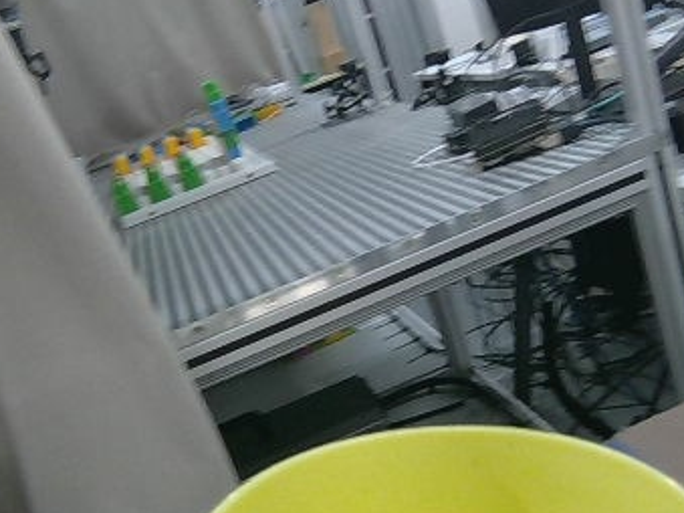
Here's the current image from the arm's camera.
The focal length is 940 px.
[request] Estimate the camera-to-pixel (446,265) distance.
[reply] 115.6 cm.
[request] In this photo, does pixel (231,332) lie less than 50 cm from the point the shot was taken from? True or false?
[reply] False.
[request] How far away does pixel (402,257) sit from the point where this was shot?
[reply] 113.4 cm.
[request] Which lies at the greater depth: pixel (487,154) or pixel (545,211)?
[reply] Pixel (487,154).
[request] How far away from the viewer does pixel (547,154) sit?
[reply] 136.5 cm.
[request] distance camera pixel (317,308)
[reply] 113.0 cm.
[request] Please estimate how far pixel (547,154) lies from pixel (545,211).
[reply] 20.5 cm.
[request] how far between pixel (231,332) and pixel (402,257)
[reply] 22.4 cm.
